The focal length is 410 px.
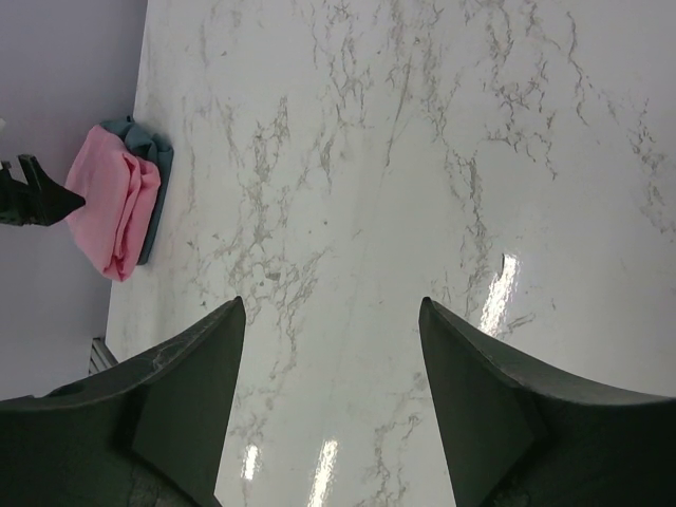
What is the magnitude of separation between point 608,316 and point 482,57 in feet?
0.602

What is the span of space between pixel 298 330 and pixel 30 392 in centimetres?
72.1

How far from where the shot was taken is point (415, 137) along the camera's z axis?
315 millimetres

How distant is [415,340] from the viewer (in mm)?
311

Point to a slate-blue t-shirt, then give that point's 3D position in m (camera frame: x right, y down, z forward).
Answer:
[154, 161], at (-0.263, -0.135, 0.595)

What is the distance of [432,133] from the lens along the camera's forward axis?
30.5 cm

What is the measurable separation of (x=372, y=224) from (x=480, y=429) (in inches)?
10.22

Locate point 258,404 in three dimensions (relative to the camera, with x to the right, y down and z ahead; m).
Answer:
(-0.084, 0.162, 0.447)

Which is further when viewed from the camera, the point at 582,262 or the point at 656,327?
the point at 582,262

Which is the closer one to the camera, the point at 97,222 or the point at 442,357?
the point at 442,357

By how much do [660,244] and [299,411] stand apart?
32.0 centimetres

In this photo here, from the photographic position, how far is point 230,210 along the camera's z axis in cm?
49.2

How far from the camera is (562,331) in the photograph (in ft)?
0.790

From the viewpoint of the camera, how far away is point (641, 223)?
215 millimetres

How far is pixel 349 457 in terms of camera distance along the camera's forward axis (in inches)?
13.96

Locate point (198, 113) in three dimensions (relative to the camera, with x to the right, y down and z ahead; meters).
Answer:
(-0.187, -0.191, 0.556)

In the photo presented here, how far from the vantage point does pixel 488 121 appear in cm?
27.5

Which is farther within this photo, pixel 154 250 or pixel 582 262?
pixel 154 250
